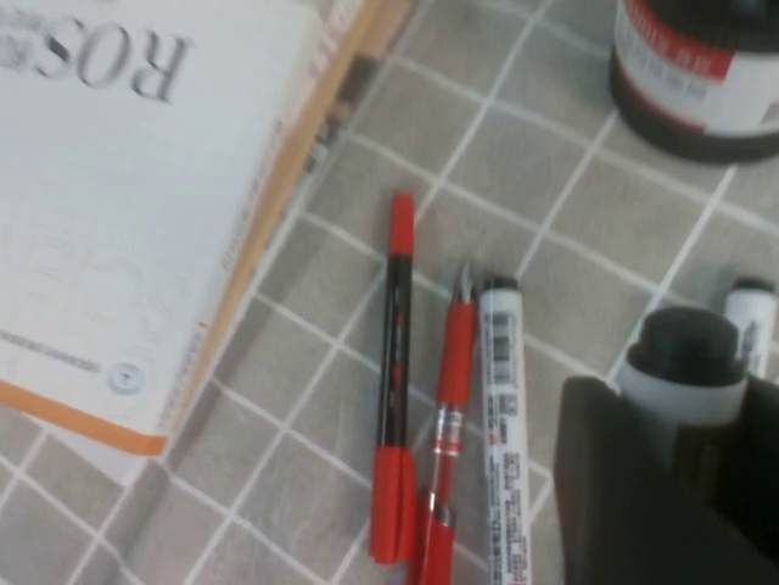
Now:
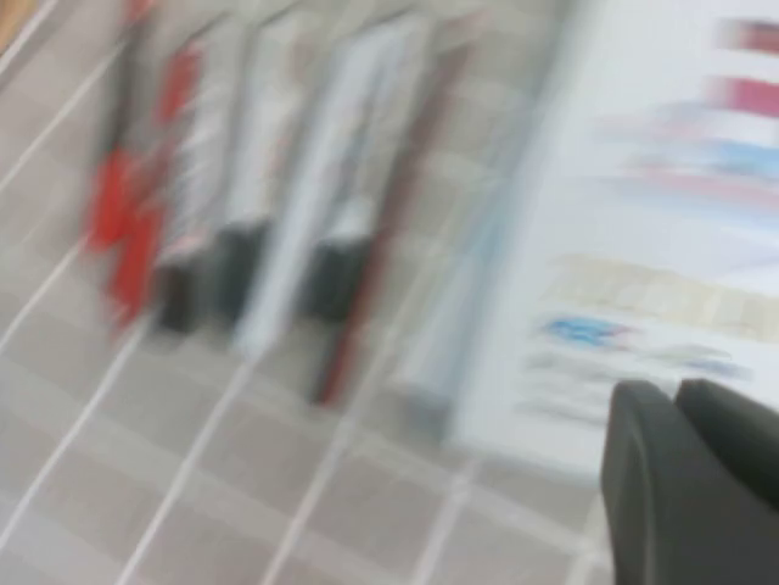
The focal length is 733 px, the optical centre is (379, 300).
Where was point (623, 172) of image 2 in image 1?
out of view
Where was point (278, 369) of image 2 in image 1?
out of view
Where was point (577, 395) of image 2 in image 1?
out of view
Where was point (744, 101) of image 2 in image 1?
out of view
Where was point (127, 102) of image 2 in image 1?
[423, 326]
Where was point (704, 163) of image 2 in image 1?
out of view
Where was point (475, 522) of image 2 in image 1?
out of view
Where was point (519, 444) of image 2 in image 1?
out of view
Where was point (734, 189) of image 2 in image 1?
out of view
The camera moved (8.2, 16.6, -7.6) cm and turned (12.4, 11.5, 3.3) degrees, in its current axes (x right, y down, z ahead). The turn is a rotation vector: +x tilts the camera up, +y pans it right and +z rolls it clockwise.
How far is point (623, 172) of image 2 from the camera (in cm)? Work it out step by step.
In image 1: out of view, so can't triangulate
Estimated depth: about 29.5 cm
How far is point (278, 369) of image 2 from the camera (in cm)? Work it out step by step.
In image 1: out of view, so can't triangulate
Estimated depth: about 29.4 cm
